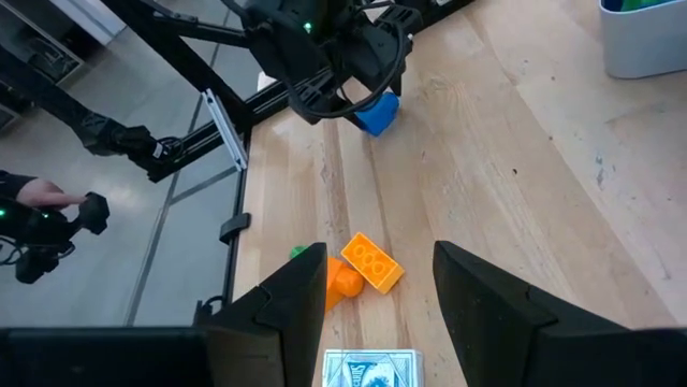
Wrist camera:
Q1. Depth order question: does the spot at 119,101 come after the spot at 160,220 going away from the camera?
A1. Yes.

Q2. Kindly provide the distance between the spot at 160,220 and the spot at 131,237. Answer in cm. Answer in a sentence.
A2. I'd say 29.8 centimetres.

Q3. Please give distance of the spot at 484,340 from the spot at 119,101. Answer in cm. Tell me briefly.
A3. approx 505.7 centimetres

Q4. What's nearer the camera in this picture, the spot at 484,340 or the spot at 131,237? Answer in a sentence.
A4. The spot at 484,340 is nearer the lens.

